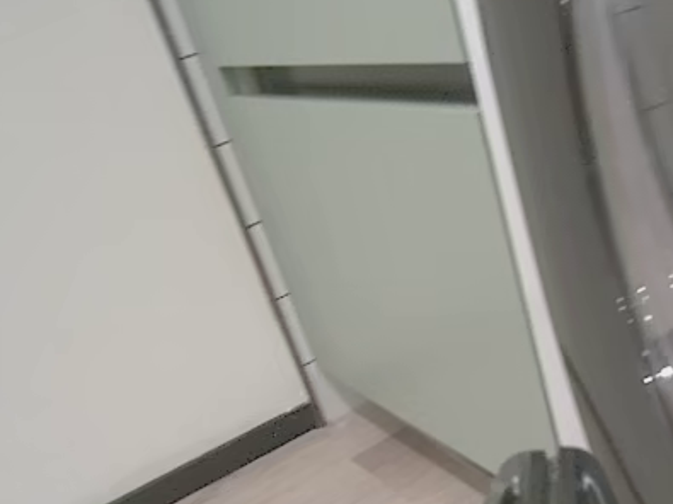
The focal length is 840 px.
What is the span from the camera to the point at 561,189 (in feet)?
1.600

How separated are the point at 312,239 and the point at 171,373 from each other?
0.299m

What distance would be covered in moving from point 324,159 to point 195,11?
0.261 meters

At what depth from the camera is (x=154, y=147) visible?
3.662ft

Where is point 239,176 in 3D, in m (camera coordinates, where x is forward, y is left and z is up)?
(1.161, 0.116, 0.091)

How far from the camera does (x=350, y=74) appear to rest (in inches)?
31.74

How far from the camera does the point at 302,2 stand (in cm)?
80.8

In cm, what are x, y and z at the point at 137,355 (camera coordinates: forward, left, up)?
(115.9, 25.0, -13.7)

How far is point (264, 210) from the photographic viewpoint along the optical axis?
114.9cm

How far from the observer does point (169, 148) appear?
1122mm

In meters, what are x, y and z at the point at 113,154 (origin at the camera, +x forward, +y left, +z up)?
(1.099, 0.250, 0.107)

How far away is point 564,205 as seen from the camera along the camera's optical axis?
1.607 feet

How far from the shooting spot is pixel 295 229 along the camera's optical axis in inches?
42.26

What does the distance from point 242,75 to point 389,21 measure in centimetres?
35.8

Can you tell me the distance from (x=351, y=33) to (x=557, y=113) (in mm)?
316

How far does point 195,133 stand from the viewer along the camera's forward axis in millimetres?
1130
